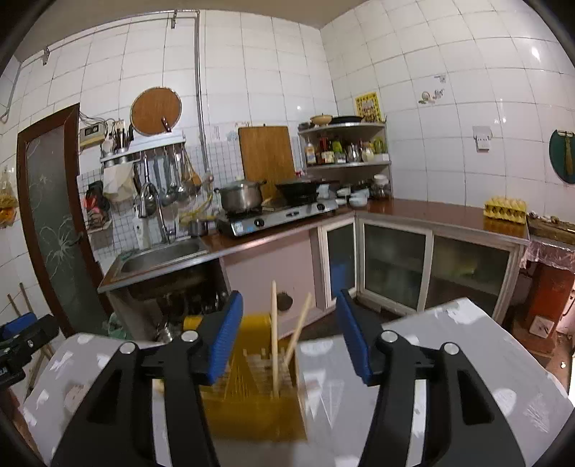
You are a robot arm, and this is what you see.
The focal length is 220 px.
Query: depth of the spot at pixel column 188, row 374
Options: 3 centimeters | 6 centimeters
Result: 6 centimeters
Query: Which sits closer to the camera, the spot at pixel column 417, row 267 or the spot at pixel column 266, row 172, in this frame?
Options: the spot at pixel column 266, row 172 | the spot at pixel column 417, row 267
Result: the spot at pixel column 417, row 267
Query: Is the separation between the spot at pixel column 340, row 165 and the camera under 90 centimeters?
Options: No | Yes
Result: No
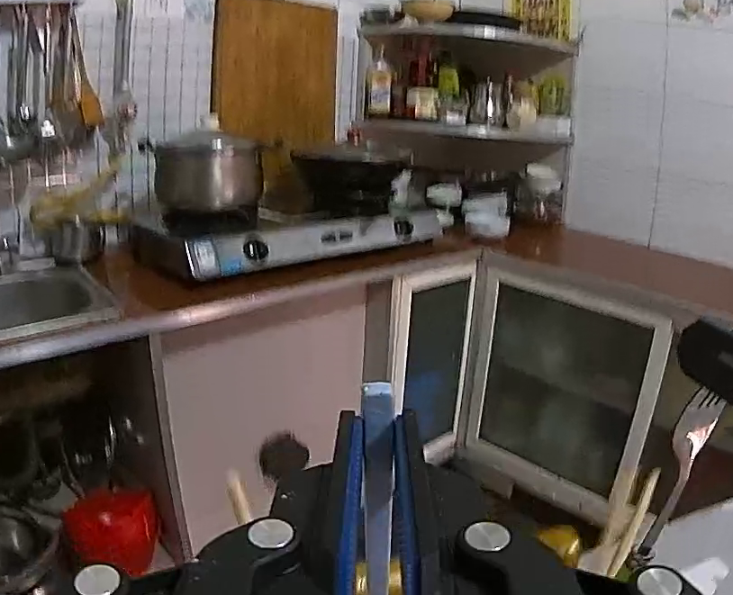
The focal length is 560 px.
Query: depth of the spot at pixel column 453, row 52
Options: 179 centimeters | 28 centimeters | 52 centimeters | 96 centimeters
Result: 179 centimeters
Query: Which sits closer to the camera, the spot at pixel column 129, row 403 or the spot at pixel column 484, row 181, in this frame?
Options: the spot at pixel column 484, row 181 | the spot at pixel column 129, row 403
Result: the spot at pixel column 129, row 403
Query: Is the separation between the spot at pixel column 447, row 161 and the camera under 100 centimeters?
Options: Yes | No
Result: No
